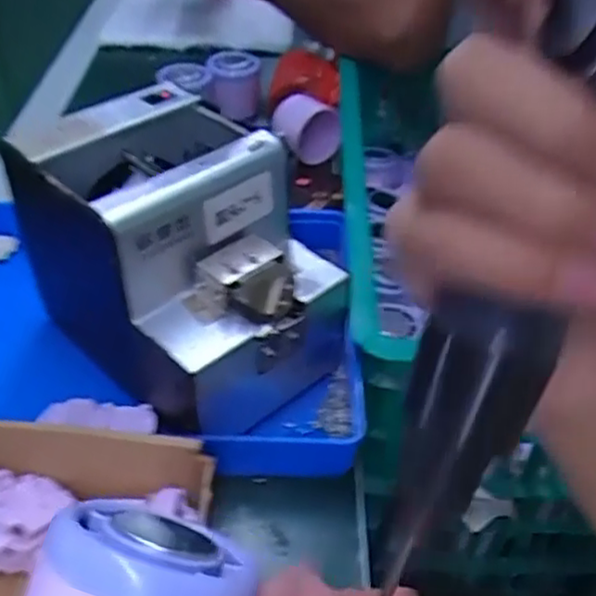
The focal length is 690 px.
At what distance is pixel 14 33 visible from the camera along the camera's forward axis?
1.31 metres

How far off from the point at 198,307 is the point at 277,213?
0.266 ft

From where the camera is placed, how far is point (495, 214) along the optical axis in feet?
0.51

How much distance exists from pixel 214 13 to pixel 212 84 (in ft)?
0.68

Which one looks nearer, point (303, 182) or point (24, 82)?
point (303, 182)

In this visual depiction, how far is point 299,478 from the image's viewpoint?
41.1cm

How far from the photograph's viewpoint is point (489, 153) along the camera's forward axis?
159 mm

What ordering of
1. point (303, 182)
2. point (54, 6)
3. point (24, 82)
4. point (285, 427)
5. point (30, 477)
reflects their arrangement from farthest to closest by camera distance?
point (24, 82) → point (54, 6) → point (303, 182) → point (285, 427) → point (30, 477)

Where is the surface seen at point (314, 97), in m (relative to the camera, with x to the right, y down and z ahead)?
(0.016, -0.190, 0.654)

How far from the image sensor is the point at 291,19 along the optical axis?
767 millimetres

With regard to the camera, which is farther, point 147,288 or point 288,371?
point 288,371

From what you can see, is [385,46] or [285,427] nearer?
[285,427]

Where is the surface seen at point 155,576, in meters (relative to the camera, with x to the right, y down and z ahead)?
(-0.033, 0.064, 0.155)

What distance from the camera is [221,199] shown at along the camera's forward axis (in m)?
0.39

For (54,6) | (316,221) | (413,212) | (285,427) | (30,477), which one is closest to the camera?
(413,212)

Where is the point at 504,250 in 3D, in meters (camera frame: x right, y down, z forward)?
(0.046, -0.010, 0.153)

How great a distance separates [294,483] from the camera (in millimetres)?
412

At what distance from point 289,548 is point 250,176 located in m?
0.21

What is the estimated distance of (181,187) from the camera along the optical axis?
1.182 ft

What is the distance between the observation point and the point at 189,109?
0.44 m

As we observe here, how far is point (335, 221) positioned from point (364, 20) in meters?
0.22

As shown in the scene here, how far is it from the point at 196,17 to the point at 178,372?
0.66m

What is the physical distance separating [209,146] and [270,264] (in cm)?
10.9
